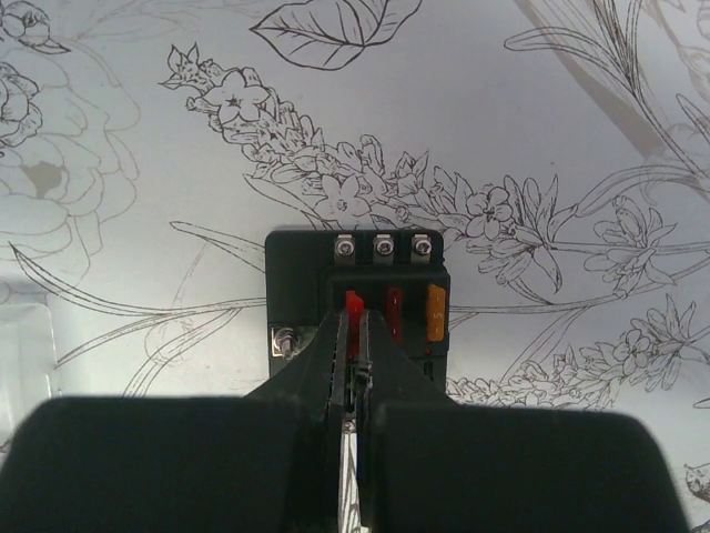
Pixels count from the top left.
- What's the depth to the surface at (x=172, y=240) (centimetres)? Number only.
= 16.3
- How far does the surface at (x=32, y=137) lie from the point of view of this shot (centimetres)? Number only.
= 14.9
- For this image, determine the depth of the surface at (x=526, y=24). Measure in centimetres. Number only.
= 17.0
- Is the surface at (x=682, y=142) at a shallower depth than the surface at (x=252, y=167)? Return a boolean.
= false
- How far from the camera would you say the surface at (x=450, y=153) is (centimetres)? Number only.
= 17.4
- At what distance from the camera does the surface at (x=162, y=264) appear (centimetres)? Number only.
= 16.4
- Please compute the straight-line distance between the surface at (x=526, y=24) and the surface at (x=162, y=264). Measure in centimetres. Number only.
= 16.9
